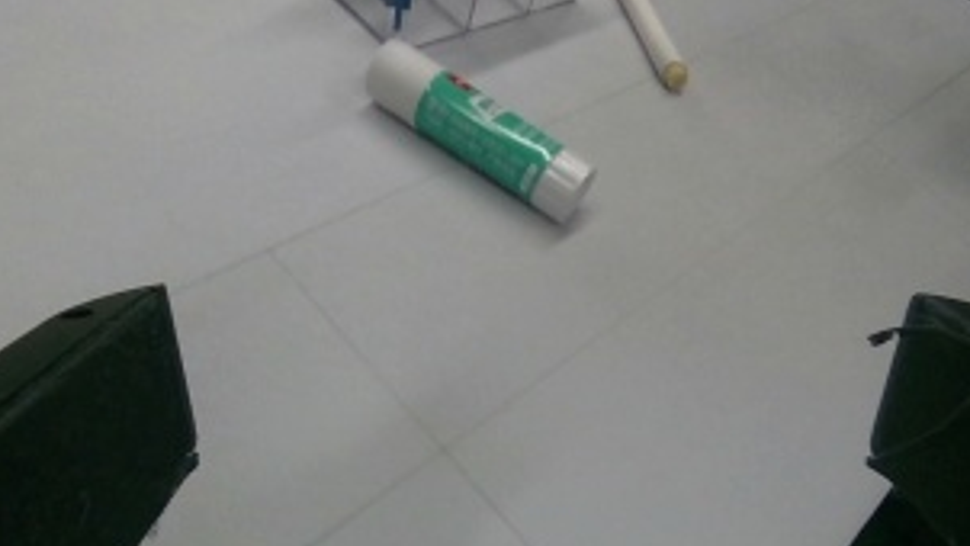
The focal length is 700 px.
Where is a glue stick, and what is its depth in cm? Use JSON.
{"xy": [435, 101], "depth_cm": 26.7}
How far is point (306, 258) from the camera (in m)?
0.239
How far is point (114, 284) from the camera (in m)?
0.216
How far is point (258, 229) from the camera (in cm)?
24.0
